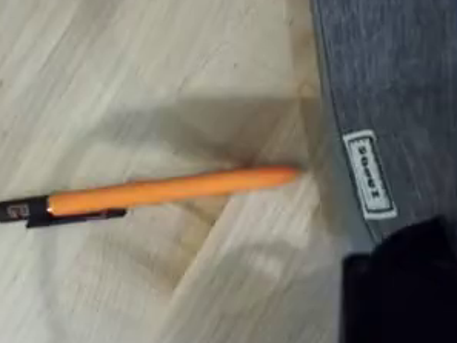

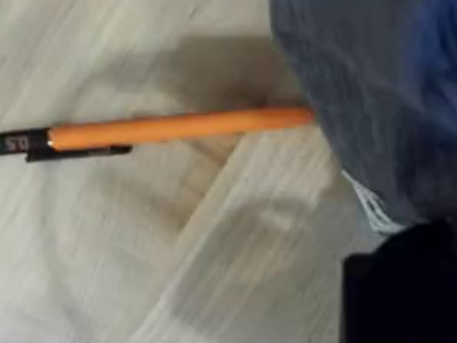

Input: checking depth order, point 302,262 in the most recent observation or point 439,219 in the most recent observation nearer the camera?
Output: Point 439,219 in the most recent observation
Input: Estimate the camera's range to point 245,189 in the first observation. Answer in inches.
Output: 10.4 inches
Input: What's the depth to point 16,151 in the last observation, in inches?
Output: 10.2 inches
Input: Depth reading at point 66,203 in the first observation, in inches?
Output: 10.6 inches
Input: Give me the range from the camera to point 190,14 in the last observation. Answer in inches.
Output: 10.0 inches
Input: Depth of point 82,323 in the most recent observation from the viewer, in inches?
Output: 10.7 inches
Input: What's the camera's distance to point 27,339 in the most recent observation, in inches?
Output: 10.8 inches
